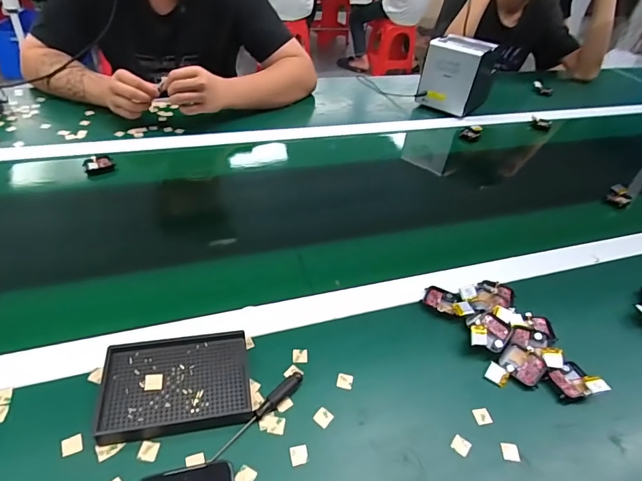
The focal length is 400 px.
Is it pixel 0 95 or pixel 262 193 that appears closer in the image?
pixel 0 95

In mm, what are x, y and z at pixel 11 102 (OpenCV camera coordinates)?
(-640, -285, 820)

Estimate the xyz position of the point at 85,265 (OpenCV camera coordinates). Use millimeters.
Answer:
(-680, 73, 1147)

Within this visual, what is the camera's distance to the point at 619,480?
1.265ft

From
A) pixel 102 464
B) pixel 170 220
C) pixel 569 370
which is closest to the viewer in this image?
pixel 102 464

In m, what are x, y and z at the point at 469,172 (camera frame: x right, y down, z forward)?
(0.548, -0.251, 1.508)

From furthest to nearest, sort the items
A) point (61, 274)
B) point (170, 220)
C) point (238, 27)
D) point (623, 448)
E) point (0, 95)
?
point (170, 220) > point (61, 274) > point (238, 27) > point (0, 95) > point (623, 448)

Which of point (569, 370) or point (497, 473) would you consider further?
point (569, 370)

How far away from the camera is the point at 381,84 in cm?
111.2

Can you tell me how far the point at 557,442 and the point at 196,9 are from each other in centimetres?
100.8

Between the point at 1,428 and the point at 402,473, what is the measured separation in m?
0.366

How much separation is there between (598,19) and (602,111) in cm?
27.7

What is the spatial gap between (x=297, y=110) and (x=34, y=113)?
1.860 ft

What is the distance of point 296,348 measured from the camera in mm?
448

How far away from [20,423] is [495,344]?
486 millimetres

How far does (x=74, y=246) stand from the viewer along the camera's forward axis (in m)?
1.128

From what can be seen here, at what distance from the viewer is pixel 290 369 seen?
428 millimetres

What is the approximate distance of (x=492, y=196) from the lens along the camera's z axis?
5.124ft

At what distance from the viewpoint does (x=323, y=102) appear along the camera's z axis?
39.45 inches

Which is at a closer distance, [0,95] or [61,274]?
[0,95]

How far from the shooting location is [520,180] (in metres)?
1.529

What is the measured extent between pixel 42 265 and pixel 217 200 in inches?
20.01

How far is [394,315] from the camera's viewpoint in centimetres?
49.3
